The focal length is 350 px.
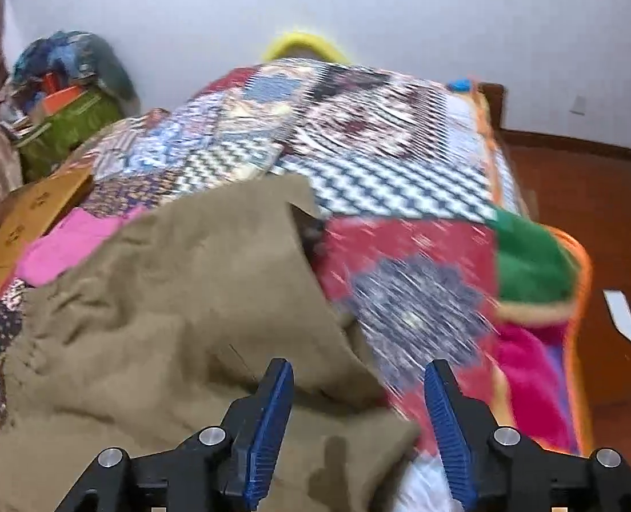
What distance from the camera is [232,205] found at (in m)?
0.34

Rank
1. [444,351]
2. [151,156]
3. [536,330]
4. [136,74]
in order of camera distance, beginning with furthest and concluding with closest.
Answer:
[136,74] → [151,156] → [536,330] → [444,351]

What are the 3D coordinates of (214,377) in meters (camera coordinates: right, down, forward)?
(-0.064, 0.073, 0.204)

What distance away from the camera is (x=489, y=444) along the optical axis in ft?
0.21

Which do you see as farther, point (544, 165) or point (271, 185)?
point (544, 165)

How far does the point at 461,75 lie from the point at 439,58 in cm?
12.2

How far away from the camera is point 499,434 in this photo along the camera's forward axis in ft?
0.22

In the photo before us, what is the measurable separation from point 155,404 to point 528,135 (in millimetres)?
1718

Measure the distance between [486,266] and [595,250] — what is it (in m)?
1.01

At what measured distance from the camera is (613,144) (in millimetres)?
1257

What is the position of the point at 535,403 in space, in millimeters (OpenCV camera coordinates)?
(177, 119, 229)

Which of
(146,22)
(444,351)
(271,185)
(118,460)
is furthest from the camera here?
(146,22)

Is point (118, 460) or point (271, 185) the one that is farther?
point (271, 185)

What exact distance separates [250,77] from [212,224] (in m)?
0.49

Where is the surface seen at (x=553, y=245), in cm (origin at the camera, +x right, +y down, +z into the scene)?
(21.9, -1.4, 27.5)

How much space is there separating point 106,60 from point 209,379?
177.0 cm

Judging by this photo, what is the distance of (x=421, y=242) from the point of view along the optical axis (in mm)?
304

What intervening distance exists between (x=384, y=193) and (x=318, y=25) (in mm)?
1245

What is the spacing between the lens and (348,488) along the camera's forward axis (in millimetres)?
161

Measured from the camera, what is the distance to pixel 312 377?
0.578 feet

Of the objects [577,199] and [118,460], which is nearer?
[118,460]

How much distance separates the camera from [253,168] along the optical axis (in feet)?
1.33

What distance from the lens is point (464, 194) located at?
332 mm
